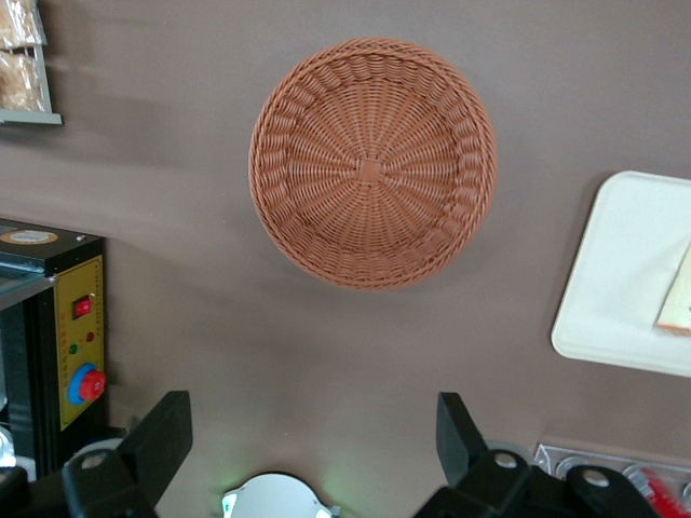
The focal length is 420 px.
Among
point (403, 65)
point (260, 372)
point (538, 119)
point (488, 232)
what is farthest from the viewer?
point (260, 372)

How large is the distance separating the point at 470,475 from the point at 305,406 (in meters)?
0.598

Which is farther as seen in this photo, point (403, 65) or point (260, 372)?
point (260, 372)

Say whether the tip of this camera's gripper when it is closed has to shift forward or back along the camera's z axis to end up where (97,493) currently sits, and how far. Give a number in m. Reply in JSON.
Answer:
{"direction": "back", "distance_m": 0.072}

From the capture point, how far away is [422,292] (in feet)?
1.948

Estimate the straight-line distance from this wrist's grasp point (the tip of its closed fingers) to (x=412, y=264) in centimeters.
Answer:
39.4

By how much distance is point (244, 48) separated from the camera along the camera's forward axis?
514 millimetres

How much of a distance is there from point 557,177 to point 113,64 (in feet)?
1.918

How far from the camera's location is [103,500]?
85 millimetres

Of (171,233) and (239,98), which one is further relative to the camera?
(171,233)

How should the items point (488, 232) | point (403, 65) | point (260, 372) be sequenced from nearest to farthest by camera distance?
point (403, 65)
point (488, 232)
point (260, 372)

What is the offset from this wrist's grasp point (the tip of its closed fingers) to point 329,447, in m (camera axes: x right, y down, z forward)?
(-0.018, 0.247, 0.521)

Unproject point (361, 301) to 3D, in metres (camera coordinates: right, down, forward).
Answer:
(0.018, 0.053, 0.604)

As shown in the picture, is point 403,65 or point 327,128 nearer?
point 403,65

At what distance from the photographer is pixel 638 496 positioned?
0.091m

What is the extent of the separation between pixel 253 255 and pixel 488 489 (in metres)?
0.532

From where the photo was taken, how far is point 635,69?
19.39 inches

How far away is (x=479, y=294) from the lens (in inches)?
23.18

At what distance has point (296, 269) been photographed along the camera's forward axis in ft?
1.954

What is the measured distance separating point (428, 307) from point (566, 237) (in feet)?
0.676

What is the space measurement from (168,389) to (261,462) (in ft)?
0.649

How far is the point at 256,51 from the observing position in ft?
1.686

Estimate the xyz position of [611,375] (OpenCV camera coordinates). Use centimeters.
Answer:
(38.8, 16.3, 61.3)

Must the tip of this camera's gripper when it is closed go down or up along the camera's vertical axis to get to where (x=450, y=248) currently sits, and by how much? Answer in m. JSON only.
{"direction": "up", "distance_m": 0.072}

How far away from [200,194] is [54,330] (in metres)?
0.250

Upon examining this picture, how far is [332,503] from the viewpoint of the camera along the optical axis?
2.360 feet

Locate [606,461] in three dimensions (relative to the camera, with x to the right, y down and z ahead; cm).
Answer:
(40.7, 31.1, 65.7)
